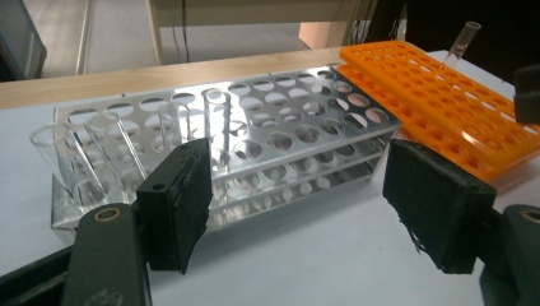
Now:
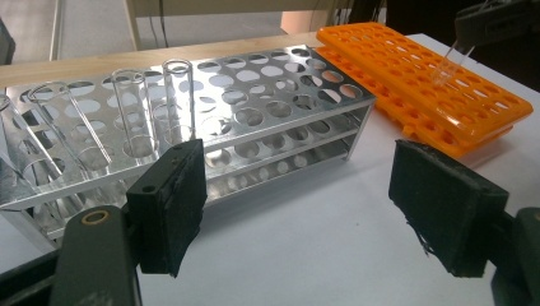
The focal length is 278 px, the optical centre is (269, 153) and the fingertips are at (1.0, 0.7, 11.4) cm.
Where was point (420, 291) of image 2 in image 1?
out of view
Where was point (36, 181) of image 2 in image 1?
[84, 202]
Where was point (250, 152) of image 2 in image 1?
[276, 174]
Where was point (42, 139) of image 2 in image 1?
[89, 160]
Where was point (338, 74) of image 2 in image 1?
[363, 97]
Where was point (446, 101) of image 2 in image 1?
[472, 124]
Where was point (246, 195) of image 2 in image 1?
[269, 215]
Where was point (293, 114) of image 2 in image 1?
[321, 138]
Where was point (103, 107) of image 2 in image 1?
[142, 129]
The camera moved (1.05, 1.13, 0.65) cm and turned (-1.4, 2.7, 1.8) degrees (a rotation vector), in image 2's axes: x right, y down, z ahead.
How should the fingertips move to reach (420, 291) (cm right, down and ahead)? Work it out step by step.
Same point in image 1: out of view, so can't triangulate
Estimated depth ~ 19.0 cm
Right of the camera ~ 10.5 cm
Down from the camera ~ 9.6 cm
Offset = (right, down, depth) - fingertips = (10.5, 9.6, 19.0) - (1.0, 0.7, 11.4) = (9.5, 8.9, 7.6) cm
Between the fingers? no
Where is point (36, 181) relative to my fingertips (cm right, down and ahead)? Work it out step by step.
Same point in image 1: (84, 202)
Lens distortion: small
With the camera's turn undone = (84, 202) rotated by (1.4, -2.7, -1.8) degrees = (67, 203)
Shift in x = 67 - 36 = 31 px
Pixels from centre = 67 - 269 = -202 px
Depth = (focal length * move right - pixels from centre * move ahead) / shift = (278 * 1.05 - (-202) * 0.65) / 31 = (291.9 - (-131.3)) / 31 = 423.2 / 31 = 13.7 cm
Right of the camera ~ -11.7 cm
Down from the camera ~ 1.4 cm
Offset = (right, down, depth) - fingertips = (-11.7, 1.4, 13.7) - (1.0, 0.7, 11.4) = (-12.7, 0.7, 2.3) cm
Between the fingers? no
